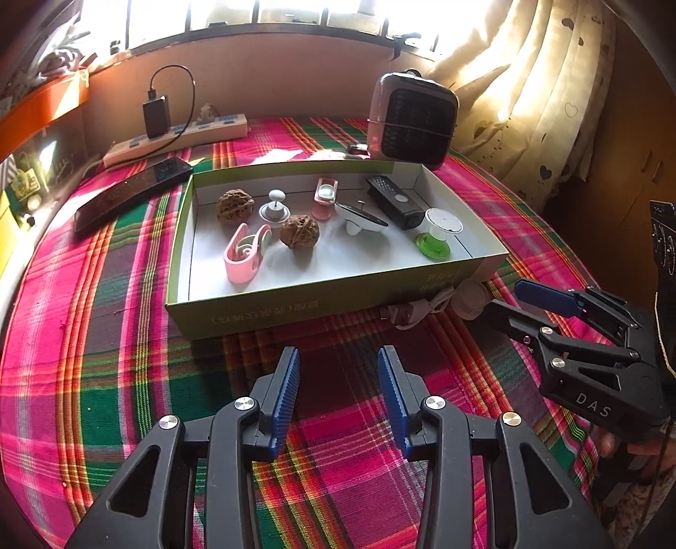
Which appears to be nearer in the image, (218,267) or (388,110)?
(218,267)

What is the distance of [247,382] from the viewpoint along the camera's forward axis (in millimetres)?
126

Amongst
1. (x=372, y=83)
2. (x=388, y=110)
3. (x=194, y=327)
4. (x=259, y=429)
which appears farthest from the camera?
(x=372, y=83)

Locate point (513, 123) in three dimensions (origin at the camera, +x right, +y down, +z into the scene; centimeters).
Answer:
(50.2, -46.9, 50.6)

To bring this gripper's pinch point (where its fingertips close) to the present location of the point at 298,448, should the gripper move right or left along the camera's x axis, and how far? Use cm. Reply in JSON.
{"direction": "left", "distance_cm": 1.9}

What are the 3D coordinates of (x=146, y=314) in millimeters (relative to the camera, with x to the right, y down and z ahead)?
(-127, 19, 139)

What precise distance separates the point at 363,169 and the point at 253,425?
24.2 cm

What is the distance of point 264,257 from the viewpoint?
0.595 ft

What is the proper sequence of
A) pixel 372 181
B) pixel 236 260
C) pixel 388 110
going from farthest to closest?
1. pixel 388 110
2. pixel 372 181
3. pixel 236 260

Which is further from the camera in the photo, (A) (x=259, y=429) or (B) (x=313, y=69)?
(B) (x=313, y=69)

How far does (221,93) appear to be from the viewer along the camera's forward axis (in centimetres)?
37.4

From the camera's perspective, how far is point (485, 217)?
0.284 meters

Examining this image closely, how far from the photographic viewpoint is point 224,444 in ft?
0.189

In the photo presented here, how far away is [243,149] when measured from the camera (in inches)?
12.15

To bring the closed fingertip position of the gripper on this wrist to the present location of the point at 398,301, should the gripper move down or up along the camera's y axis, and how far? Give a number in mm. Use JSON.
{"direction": "up", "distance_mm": 25}

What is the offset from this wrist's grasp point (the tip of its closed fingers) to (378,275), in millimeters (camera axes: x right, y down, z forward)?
(22, -41, 9)

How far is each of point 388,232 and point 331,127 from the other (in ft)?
1.079

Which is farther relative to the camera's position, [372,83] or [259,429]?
[372,83]

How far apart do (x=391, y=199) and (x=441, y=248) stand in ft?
0.204

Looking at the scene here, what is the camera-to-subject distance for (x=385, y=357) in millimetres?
108

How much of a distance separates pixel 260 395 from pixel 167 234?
0.179m

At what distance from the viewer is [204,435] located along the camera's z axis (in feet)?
0.213

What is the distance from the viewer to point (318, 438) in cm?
11.4

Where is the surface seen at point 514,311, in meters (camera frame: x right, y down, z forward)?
(0.105, 0.015, 0.129)

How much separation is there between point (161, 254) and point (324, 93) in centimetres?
48.3

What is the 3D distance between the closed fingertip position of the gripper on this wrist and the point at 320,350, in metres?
0.018

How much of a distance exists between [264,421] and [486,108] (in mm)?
772
